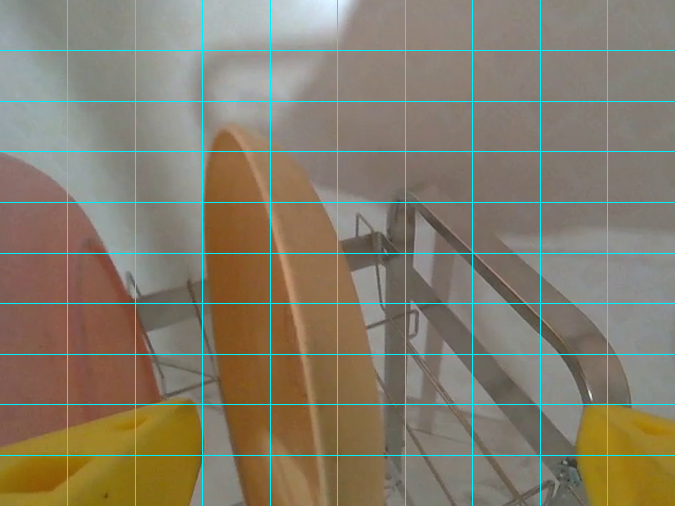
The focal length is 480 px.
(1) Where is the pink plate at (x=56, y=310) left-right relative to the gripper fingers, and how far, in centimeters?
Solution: 9.1 centimeters left
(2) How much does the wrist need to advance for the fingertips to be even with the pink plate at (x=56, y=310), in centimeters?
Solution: about 3.9 centimeters
